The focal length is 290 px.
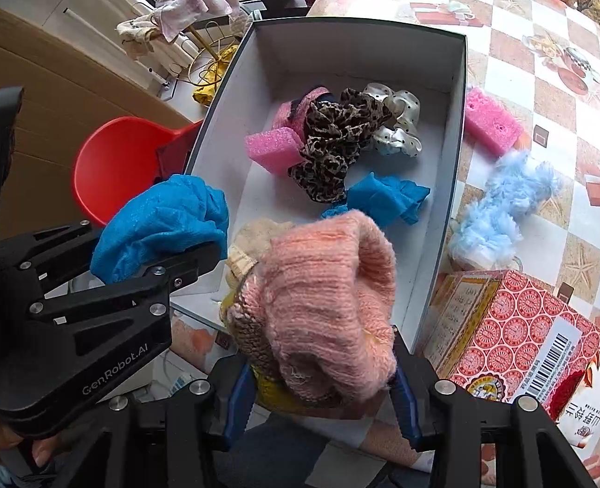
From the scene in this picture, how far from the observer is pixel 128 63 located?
0.903 m

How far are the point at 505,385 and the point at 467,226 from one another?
0.498 feet

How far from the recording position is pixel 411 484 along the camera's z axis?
0.224m

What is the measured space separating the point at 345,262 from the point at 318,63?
294mm

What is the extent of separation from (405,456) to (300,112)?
360 millimetres

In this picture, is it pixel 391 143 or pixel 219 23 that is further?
pixel 219 23

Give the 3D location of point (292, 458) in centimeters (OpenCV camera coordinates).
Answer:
(-1.8, 30.6, 32.9)

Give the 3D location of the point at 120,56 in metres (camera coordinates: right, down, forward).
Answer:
(-0.785, -0.804, 0.844)

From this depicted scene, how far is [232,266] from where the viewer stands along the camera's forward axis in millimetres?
259

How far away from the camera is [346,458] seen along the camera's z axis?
728 millimetres

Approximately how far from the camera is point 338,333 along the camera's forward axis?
0.212 feet

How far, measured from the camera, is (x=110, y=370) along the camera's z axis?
3.00 inches

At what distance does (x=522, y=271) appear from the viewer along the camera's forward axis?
217 mm

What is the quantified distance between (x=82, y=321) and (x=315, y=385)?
0.087 meters

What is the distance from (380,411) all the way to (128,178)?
698 millimetres

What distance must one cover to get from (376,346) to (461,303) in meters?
0.104

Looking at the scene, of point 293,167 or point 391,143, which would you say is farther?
point 293,167

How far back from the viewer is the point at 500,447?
0.051m

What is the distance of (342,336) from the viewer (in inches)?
2.52

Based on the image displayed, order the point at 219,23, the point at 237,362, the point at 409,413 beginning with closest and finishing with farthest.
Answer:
the point at 409,413 → the point at 237,362 → the point at 219,23

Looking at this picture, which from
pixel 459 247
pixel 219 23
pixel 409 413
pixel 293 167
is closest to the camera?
pixel 409 413

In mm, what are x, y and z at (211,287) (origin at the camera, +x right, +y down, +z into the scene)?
(-96, 46, 296)
